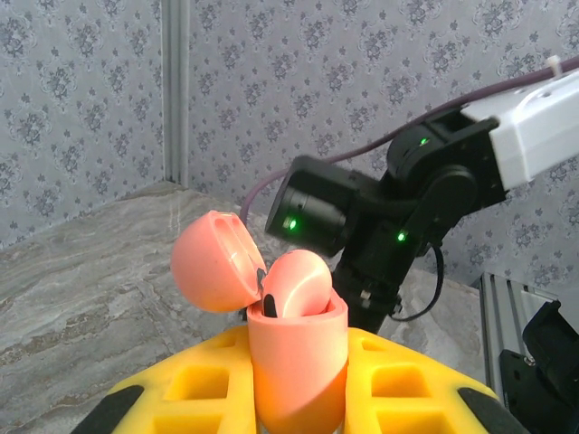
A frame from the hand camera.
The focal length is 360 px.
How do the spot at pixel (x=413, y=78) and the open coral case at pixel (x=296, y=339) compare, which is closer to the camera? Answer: The open coral case at pixel (x=296, y=339)
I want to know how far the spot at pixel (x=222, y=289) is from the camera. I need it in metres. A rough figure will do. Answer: 0.08 metres
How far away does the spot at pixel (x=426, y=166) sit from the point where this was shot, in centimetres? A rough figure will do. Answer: 22 centimetres
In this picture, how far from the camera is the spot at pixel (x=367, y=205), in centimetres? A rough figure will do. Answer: 24 centimetres
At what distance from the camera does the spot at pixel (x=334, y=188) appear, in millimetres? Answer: 252 millimetres
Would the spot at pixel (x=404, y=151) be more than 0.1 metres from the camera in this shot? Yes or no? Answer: Yes
